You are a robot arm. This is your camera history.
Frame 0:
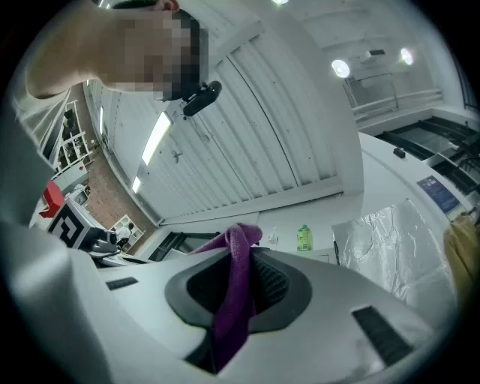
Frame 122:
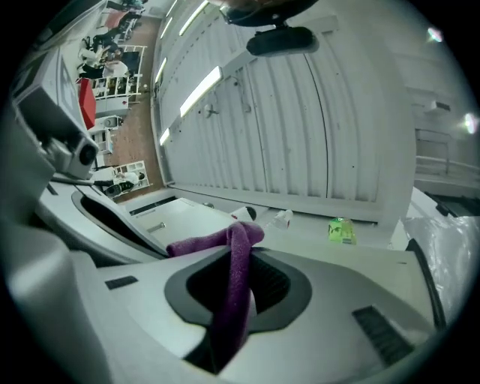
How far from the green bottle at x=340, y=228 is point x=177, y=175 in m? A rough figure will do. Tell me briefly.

Estimated: 4.1 metres.

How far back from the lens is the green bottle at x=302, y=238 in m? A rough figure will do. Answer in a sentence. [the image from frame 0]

Its depth is about 0.5 metres.

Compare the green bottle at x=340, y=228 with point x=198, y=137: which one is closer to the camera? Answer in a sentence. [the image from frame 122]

The green bottle at x=340, y=228 is in front.

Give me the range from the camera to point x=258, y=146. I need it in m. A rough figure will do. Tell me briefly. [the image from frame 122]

Estimated at 1.3 metres.

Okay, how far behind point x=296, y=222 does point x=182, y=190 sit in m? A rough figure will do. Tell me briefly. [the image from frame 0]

by 1.2 metres

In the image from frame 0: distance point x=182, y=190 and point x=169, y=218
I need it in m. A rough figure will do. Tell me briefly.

2.0 metres

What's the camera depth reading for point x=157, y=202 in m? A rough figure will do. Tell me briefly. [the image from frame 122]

Roughly 3.1 metres from the viewpoint.

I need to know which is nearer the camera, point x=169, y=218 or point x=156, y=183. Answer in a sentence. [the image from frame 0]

Point x=156, y=183 is in front.

